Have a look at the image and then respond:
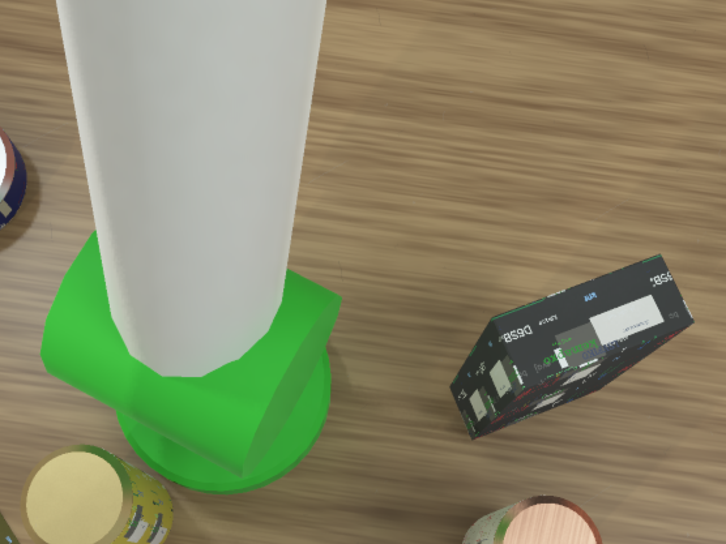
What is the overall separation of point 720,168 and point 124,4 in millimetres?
529

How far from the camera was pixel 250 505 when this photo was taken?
23.68 inches

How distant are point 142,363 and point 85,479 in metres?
0.078

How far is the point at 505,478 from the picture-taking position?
0.611 metres

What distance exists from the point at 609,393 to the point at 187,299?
346mm

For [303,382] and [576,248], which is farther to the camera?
[576,248]

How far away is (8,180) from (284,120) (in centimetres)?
38.1

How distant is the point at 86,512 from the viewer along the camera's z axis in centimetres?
46.8

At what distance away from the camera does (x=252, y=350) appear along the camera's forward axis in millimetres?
430

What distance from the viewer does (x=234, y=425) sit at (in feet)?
1.418

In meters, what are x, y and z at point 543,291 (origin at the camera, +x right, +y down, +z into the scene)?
(0.117, 0.013, 0.647)

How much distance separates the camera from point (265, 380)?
426 millimetres

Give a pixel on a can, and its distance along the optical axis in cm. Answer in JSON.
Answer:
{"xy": [94, 506], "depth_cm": 46.9}

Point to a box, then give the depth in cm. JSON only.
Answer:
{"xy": [567, 345], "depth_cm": 45.5}

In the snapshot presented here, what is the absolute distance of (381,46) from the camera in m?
0.696

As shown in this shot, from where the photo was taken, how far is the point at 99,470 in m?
0.474

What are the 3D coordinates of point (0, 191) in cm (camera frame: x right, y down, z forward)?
(-22.6, -5.0, 62.0)
